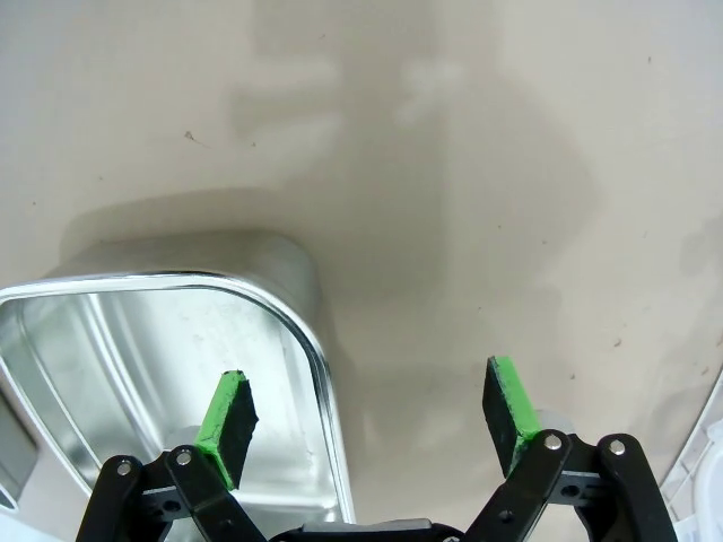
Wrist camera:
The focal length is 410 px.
Between the tub at (124,350) and pixel (237,402), the distance is 0.088 m.
Between pixel (424,96) and pixel (652,305), the distance is 0.135 m.
Between pixel (703,413) and pixel (33,227), the distance is 0.385 m.
Between pixel (639,184) and pixel (197,41), the distance is 0.165 m.
The camera sees pixel (197,41) at a depth of 0.111 m.
From the viewpoint of this photo, the tub at (124,350) is 0.169 m away.
